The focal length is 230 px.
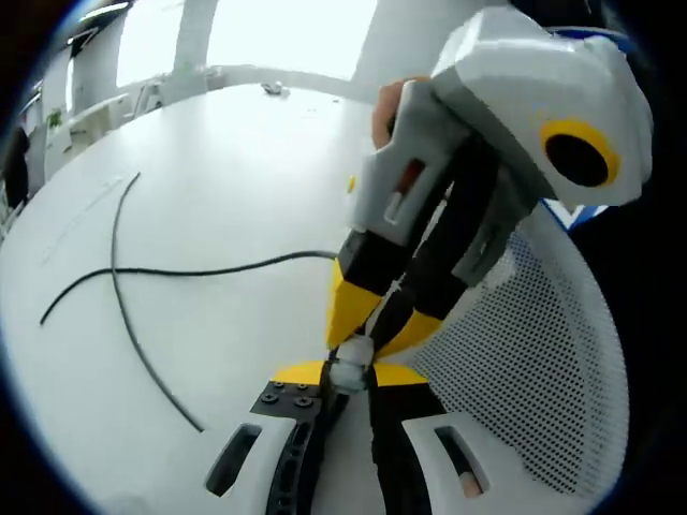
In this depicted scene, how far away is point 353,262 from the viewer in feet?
0.286

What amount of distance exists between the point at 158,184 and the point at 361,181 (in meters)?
0.494

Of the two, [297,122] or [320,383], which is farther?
[297,122]

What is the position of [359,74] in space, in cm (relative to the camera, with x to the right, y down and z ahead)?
(10.8, -171.6, 158.5)

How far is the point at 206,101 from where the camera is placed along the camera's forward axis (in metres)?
0.815

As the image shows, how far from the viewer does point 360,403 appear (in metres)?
0.208

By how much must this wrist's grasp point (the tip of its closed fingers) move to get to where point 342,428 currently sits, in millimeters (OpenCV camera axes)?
(-8, 114, 71)

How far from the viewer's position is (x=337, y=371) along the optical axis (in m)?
0.104

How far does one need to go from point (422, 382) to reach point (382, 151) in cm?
9.1

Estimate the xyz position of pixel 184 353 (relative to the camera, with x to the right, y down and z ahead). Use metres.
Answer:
(-0.176, 0.101, 0.183)

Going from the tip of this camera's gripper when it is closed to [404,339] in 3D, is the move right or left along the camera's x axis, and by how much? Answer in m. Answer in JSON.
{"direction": "right", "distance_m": 0.027}

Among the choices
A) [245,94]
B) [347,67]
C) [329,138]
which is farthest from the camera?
[347,67]

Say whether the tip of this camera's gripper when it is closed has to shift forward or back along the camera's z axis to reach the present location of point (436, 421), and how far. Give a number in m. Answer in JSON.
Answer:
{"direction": "back", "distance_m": 0.062}

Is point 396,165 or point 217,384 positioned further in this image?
point 217,384

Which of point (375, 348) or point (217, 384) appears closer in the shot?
point (375, 348)

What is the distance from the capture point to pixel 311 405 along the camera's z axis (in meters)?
0.070

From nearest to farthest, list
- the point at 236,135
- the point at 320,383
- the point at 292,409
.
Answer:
the point at 292,409 < the point at 320,383 < the point at 236,135

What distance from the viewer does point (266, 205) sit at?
14.64 inches

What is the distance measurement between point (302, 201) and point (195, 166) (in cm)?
27.9

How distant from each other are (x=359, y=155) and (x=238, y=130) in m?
0.395

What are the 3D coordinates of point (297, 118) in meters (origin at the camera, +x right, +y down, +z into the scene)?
(-0.199, -0.569, 0.772)

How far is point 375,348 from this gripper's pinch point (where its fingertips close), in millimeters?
16

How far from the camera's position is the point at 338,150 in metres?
0.618

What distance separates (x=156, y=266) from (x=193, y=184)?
8.29 inches

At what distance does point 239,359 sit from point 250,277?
109mm

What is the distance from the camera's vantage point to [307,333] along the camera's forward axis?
248 millimetres

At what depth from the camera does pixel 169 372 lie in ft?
0.533
